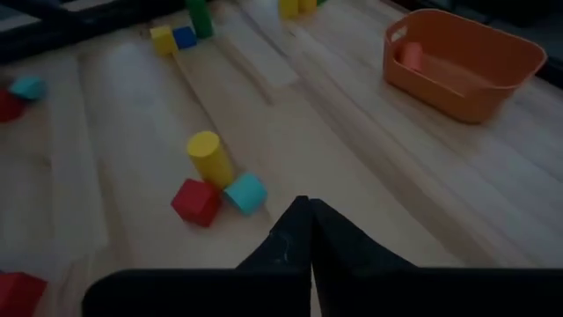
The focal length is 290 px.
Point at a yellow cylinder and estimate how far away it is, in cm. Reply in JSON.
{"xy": [209, 157], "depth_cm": 24.6}
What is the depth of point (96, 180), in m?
0.31
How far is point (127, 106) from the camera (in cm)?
38.4
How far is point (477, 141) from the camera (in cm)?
30.9
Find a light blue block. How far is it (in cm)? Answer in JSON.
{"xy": [244, 193], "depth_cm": 26.9}
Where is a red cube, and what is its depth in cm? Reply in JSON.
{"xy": [195, 202], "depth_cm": 25.0}
